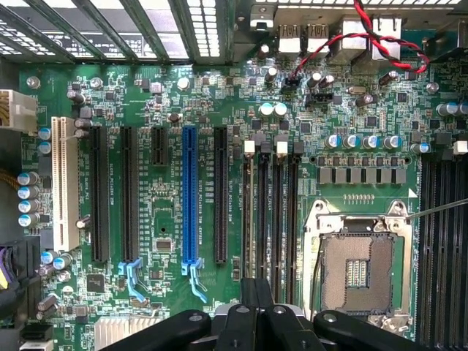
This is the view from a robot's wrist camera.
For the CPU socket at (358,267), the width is 50mm.
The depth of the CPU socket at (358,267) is 202mm.
